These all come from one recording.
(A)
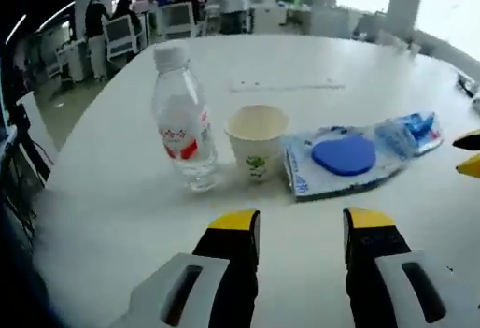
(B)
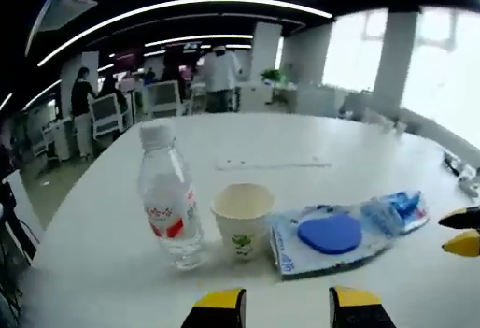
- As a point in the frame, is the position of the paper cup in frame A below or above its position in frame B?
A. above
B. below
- A
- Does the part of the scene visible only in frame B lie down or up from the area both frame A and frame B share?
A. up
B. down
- A
